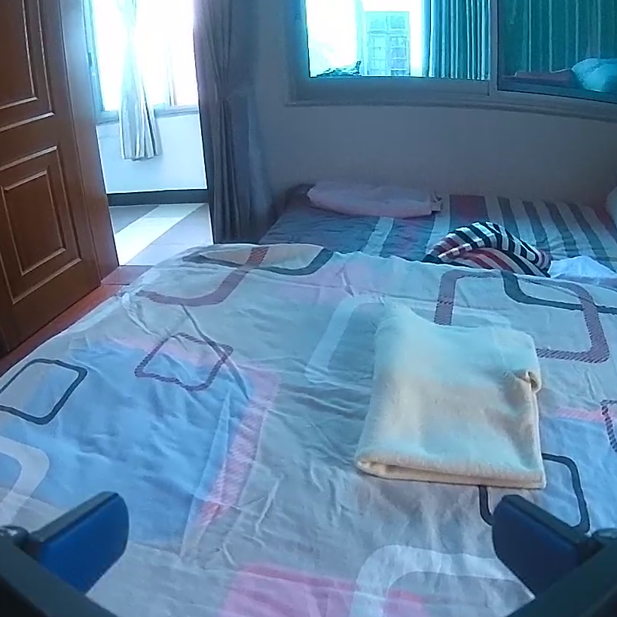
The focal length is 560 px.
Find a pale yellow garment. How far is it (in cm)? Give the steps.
Position in the image: (455, 404)
Edges: (372, 387), (539, 415)
Span in pixels = √((539 - 372)² + (415 - 387)²) = 169 px
True span ≈ 17.6 cm
Distance from the camera = focal length × true span / span in pixels = 560 × 17.6 / 169 = 58.3 cm
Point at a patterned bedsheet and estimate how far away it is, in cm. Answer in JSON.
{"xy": [192, 457], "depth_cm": 53.7}
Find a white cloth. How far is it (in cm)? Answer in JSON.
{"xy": [584, 267], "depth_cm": 148.6}
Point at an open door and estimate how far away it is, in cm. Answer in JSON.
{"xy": [14, 141], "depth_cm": 211.7}
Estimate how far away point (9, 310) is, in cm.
232.3
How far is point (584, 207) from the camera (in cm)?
209.0
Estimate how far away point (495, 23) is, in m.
1.92
